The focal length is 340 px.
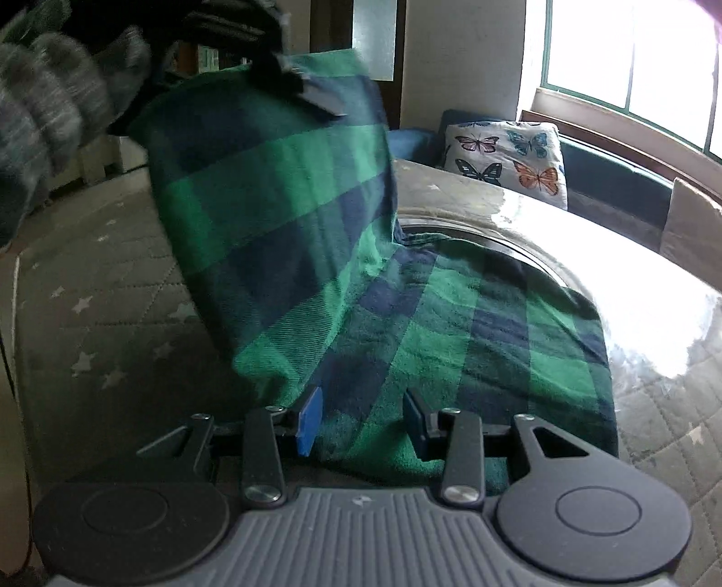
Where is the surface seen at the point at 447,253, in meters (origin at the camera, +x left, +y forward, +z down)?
(-0.082, 0.313, -0.039)

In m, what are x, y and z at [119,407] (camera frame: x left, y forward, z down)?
(0.159, 0.169, 0.071)

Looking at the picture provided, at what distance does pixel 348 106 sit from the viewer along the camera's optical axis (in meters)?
0.20

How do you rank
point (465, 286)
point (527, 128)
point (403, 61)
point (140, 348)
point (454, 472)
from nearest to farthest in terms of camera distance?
point (454, 472)
point (140, 348)
point (465, 286)
point (527, 128)
point (403, 61)

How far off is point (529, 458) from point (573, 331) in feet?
0.67

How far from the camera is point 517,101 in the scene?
1.61m

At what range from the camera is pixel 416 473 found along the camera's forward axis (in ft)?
0.43

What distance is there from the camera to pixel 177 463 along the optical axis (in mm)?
59

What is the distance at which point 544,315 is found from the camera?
0.788 feet

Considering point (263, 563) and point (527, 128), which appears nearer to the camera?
point (263, 563)

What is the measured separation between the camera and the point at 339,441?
0.16 m

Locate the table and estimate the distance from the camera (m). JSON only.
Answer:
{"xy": [102, 308], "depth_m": 0.250}

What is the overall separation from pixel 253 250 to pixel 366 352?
0.10m

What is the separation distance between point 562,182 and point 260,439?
1765 millimetres

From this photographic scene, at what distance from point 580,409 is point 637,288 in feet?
0.90

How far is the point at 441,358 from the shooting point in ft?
0.67

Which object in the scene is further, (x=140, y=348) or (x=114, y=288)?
(x=114, y=288)

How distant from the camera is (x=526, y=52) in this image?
4.781 feet
